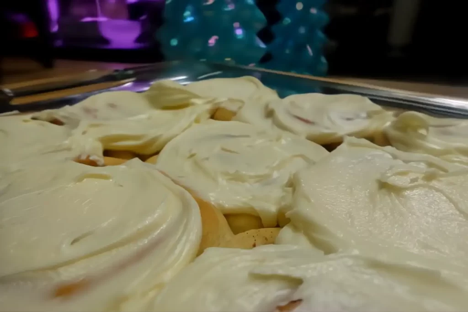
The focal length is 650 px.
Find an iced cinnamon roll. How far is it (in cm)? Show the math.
Location: (238, 167)
Edge pixels: (158, 157), (325, 155)
Apparent span = sqrt((325 - 158)^2 + (157 - 155)^2) = 167 px
Actual span: about 7.5 cm
Distance from the camera = focal length * actual span / apparent span = 650 * 7.5 / 167 = 29.2 cm
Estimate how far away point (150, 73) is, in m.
0.43
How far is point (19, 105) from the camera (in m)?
0.36
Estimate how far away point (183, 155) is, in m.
0.30
